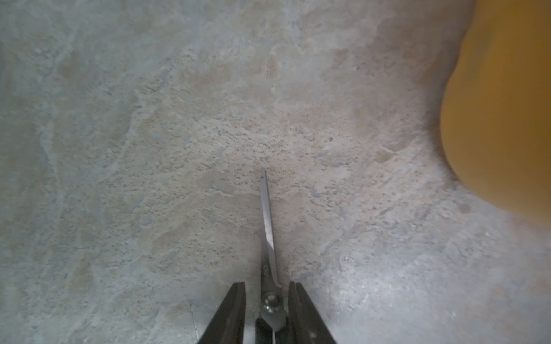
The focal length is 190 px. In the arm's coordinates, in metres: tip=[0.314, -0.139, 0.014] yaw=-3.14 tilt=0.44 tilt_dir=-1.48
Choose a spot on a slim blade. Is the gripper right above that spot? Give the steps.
Slim blade: pixel (266, 226)
Spot straight below the gripper: (271, 284)
Error right in the image ~ -0.002 m
Error up in the image ~ 0.027 m
Image right, in the arm's axes = (cos(yaw), sin(yaw)) = (cos(-3.14), sin(-3.14)) = (-1.000, -0.002)
Image up, in the arm's axes = (-sin(yaw), cos(yaw)) = (0.002, -1.000)
Move = error right * image right + error up * image up = -0.002 * (-1.000, -0.002) + 0.027 * (0.002, -1.000) = (0.002, -0.027) m
New position = tip + move = (0.314, -0.139) + (0.002, -0.027) = (0.316, -0.166) m
Length of the move = sqrt(0.002**2 + (-0.027)**2) = 0.027 m
Lined up (within 0.02 m)? 0.027 >= 0.02, so no
